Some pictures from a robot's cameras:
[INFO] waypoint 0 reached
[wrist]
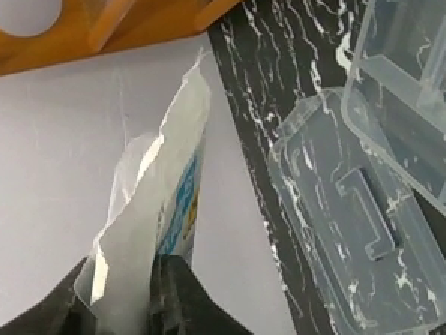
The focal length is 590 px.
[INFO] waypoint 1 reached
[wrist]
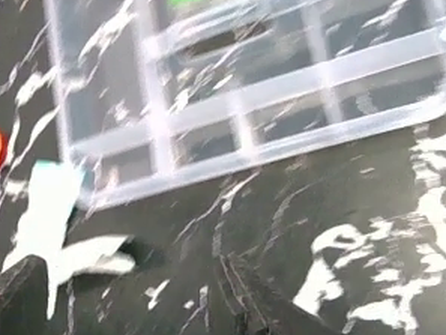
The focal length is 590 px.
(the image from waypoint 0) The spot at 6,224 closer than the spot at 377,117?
No.
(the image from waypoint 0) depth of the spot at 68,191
704mm.
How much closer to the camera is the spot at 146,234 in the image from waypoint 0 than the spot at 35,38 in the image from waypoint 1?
250mm.
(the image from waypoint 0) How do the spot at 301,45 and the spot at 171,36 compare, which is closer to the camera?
The spot at 301,45.
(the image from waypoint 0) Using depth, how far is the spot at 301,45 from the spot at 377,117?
120mm.
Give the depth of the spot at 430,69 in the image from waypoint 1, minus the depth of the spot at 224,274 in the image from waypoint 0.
-461mm.
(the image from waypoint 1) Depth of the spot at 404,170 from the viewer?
286mm.
